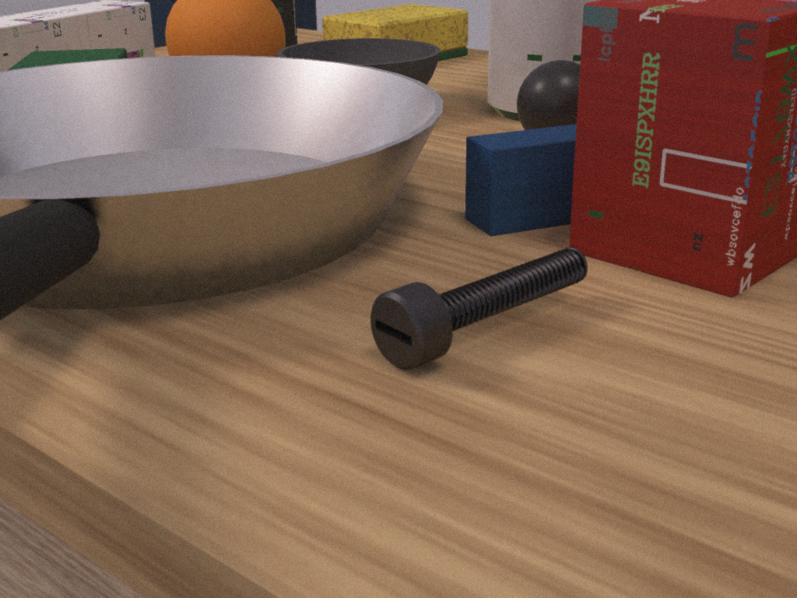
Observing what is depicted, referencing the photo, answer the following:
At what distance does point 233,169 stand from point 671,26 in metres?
0.22

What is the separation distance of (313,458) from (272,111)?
11.20 inches

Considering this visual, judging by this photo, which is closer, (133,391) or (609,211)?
(133,391)

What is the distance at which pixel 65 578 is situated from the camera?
164.3cm

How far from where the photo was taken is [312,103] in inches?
18.68

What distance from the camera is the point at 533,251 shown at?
0.36m

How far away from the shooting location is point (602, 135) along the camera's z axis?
1.096 ft

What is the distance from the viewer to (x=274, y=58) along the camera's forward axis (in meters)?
0.49

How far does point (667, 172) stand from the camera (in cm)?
32.1

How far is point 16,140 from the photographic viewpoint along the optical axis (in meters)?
0.46

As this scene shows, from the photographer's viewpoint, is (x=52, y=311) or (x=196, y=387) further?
(x=52, y=311)

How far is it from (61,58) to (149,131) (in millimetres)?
119

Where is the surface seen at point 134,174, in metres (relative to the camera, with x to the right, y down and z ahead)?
(-0.121, -0.057, 0.447)

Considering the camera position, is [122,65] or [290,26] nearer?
[122,65]

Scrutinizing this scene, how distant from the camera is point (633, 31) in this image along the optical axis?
31.4 centimetres

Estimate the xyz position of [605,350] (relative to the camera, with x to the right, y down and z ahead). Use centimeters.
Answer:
(6.1, 1.5, 28.5)

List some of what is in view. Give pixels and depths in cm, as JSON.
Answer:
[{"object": "block", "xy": [520, 179], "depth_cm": 37.1}]

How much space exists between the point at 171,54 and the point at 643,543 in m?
0.48
